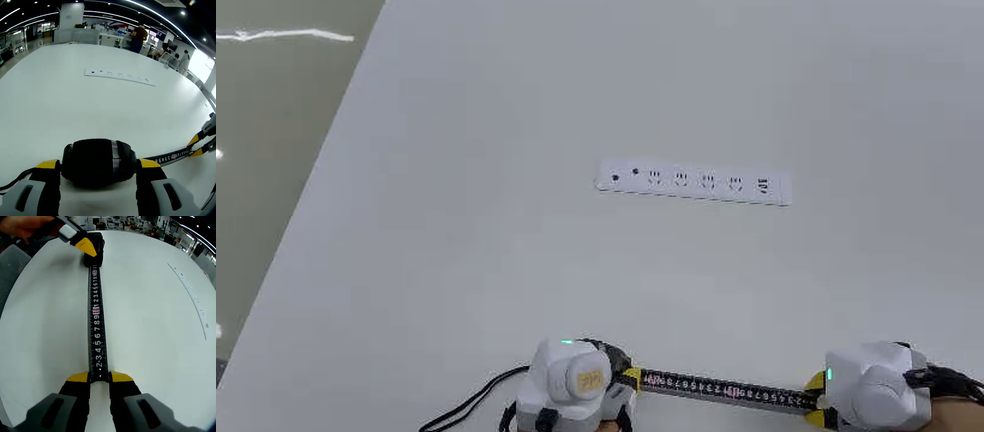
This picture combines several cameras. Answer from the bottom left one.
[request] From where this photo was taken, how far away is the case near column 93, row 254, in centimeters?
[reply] Approx. 15.5 centimeters
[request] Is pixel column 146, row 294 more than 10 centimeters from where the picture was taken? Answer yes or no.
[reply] Yes
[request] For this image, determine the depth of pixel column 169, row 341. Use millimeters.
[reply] Approx. 149 millimeters
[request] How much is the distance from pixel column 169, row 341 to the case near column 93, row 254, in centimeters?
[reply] Approx. 22.3 centimeters
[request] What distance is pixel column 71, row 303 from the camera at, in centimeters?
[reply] Approx. 16.3 centimeters
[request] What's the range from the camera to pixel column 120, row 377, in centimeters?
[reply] Approx. 8.7 centimeters
